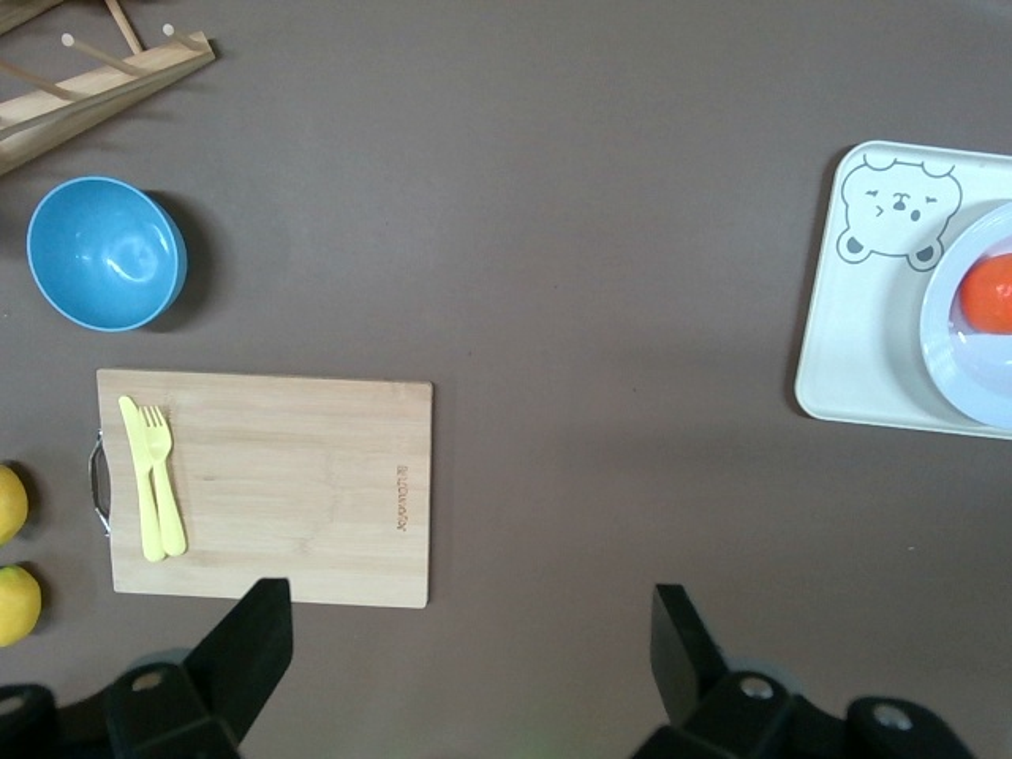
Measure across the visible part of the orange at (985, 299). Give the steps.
Physical span ≈ 6.6 cm
Edges: (985, 260), (985, 331)
Apparent span = 331 - 260 = 71 px
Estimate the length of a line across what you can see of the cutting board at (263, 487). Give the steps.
Physical span ≈ 32.5 cm
Edges: (110, 481), (429, 495)
Apparent span = √((429 - 110)² + (495 - 481)²) = 319 px
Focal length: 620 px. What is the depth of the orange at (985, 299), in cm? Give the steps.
Depth = focal length × physical span / apparent span = 620 × 6.6 / 71 = 57.6 cm
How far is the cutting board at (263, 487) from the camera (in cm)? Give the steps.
Depth = focal length × physical span / apparent span = 620 × 32.5 / 319 = 63.2 cm
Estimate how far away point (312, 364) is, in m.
0.607
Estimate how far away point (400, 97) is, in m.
0.565
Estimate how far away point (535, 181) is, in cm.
57.8
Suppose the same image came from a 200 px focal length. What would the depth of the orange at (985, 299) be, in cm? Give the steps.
Depth = focal length × physical span / apparent span = 200 × 6.6 / 71 = 18.6 cm
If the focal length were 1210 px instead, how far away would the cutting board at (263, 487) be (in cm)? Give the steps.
Depth = focal length × physical span / apparent span = 1210 × 32.5 / 319 = 123.3 cm
